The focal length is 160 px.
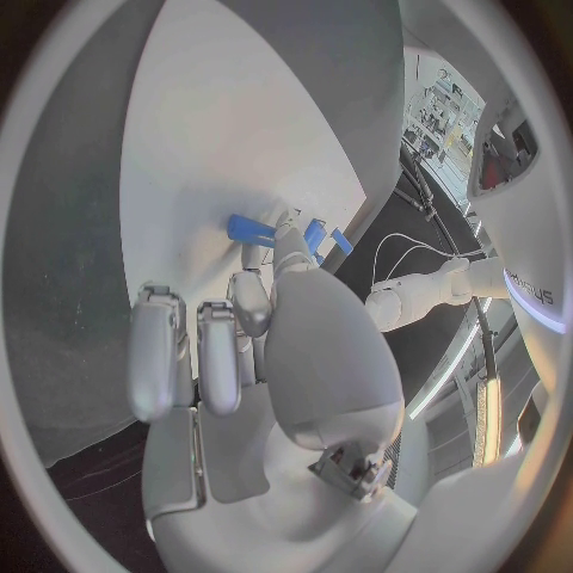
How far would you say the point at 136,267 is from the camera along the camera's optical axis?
0.243 ft

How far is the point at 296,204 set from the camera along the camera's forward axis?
15.0 cm

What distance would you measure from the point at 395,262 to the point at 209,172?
752mm

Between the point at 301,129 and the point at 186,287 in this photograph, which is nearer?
the point at 301,129

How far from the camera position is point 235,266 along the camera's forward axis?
14.8cm

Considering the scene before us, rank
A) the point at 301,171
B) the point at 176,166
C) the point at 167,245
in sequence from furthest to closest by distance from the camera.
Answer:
the point at 301,171
the point at 167,245
the point at 176,166

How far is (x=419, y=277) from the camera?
14.25 inches

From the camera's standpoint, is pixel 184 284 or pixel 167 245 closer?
pixel 167 245

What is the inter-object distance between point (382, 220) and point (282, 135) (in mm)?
708

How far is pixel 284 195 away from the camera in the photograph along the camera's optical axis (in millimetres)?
130

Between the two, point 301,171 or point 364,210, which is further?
point 364,210

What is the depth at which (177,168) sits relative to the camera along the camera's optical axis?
2.41 inches

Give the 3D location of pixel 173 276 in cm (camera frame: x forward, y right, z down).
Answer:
(10.0, -7.7, -0.5)

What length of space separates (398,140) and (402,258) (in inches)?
18.89

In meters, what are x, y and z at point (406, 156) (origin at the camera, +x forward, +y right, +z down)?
(0.454, 0.509, -0.418)

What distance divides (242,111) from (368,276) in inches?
28.46

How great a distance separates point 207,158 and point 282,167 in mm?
58

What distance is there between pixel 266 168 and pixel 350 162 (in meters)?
0.130

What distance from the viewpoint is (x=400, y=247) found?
583mm

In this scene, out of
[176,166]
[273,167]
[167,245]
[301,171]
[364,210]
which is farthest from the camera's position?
[364,210]

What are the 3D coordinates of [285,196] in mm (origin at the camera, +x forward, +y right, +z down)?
(132, 4, -62)

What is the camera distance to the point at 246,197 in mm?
105

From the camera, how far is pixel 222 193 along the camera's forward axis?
0.295ft
